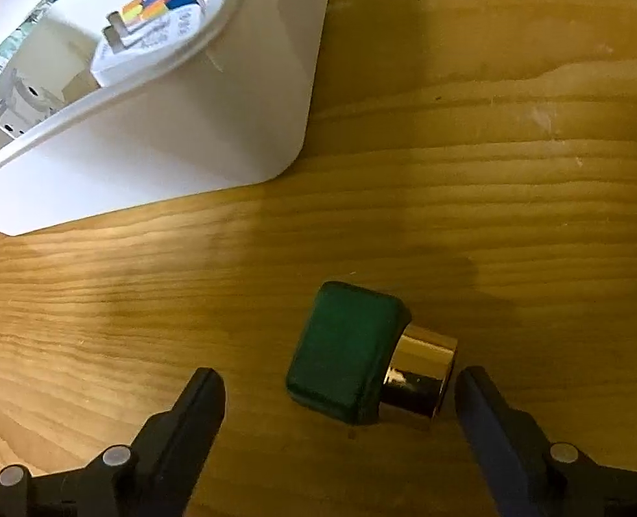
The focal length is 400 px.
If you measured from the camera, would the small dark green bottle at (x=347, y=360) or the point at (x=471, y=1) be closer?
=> The small dark green bottle at (x=347, y=360)
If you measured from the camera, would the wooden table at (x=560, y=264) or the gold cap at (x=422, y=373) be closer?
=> The gold cap
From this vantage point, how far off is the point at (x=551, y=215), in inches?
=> About 6 in
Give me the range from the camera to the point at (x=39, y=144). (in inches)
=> About 6 in
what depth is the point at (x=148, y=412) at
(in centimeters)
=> About 18 cm
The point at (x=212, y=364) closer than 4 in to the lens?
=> No
